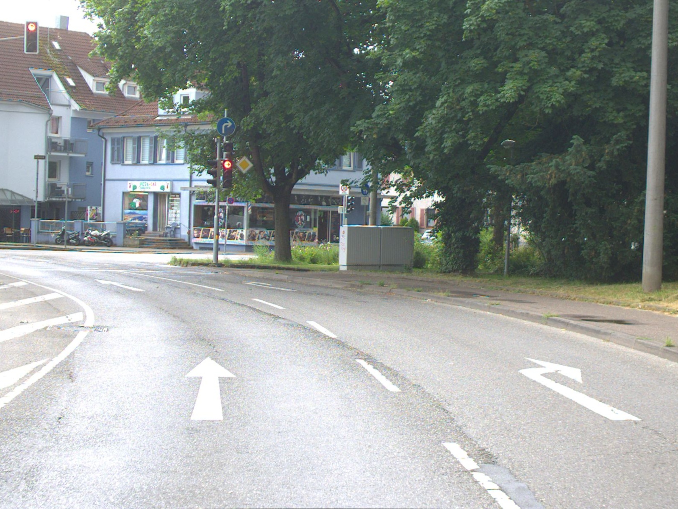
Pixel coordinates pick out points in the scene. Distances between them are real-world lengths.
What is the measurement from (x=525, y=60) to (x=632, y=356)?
40.3 feet

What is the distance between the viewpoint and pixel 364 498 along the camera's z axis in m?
8.10

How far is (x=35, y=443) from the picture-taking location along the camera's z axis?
966cm

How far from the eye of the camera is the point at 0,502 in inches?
303

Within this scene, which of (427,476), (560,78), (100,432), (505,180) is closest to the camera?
(427,476)

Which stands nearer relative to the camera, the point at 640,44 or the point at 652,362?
the point at 652,362

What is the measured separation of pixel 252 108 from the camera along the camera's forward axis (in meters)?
49.1

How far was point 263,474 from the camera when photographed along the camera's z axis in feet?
28.6

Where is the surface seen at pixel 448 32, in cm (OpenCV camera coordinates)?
(209, -424, 2788)

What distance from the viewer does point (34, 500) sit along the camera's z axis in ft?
25.6

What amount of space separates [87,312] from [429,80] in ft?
33.4

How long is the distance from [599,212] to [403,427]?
1792 centimetres

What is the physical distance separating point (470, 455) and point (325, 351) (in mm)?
7493

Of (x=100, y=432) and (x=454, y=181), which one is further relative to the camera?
(x=454, y=181)

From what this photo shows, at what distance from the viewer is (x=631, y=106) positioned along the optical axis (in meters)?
27.5

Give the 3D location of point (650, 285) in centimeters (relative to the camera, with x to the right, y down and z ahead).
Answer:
(598, 60, 2798)

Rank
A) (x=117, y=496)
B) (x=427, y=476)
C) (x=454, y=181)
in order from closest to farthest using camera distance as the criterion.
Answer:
1. (x=117, y=496)
2. (x=427, y=476)
3. (x=454, y=181)

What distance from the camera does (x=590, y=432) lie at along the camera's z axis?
1067cm

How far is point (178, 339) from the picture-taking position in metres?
18.1

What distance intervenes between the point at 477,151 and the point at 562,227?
2.47m

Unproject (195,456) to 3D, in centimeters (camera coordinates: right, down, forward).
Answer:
(-92, 129, 932)

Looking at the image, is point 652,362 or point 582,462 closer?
point 582,462

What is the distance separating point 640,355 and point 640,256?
42.2ft
